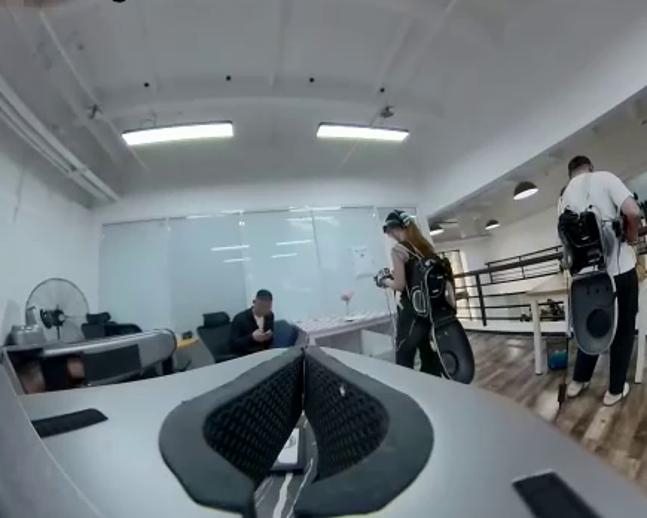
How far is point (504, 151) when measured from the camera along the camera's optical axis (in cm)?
234.1

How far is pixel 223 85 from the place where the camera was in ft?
7.144

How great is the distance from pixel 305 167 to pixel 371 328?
2702 millimetres

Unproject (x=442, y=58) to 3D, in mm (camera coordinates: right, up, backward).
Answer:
(1662, 2617, -2175)

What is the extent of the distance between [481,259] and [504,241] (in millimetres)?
926

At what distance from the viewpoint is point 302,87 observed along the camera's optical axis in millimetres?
2449

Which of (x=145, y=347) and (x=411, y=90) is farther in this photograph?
(x=411, y=90)

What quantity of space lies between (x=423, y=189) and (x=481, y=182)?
1.240 metres

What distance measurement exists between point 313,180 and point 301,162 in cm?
37.3

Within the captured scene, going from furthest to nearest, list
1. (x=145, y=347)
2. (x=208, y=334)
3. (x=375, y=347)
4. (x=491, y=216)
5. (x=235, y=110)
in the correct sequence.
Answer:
(x=491, y=216), (x=375, y=347), (x=235, y=110), (x=208, y=334), (x=145, y=347)

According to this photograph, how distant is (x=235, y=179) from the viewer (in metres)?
3.156

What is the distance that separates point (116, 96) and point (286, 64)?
227.8 cm

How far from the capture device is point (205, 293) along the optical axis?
2764 millimetres

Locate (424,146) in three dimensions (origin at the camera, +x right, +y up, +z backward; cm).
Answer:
(189.6, 202.9, -369.3)

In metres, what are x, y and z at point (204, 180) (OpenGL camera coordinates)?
(-1.812, 1.180, -3.021)

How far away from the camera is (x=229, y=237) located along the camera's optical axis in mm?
2991

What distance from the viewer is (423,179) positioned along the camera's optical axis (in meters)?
3.927

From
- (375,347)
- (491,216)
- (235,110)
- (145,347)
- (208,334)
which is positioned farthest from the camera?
(491,216)

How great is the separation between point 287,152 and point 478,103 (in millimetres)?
3035

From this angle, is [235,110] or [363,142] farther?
[363,142]

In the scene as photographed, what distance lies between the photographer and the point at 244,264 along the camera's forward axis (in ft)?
9.787

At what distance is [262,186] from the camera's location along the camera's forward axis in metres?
3.249

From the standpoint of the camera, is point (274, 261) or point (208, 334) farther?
point (274, 261)
